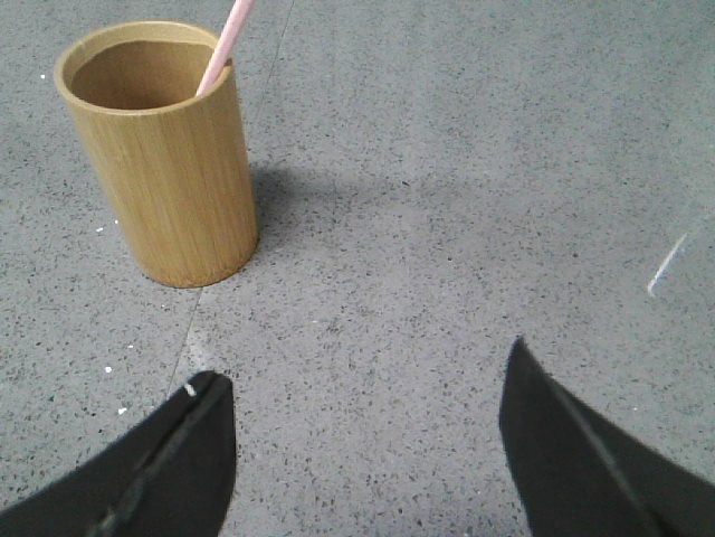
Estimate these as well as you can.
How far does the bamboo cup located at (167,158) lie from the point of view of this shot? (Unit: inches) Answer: 10.3 inches.
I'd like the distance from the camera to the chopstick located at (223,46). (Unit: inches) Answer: 10.2 inches.
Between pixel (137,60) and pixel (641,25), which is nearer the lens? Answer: Pixel (137,60).
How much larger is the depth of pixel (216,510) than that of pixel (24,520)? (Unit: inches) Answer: 1.5 inches.
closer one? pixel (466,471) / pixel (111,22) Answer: Pixel (466,471).
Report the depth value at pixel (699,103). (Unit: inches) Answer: 18.8 inches.
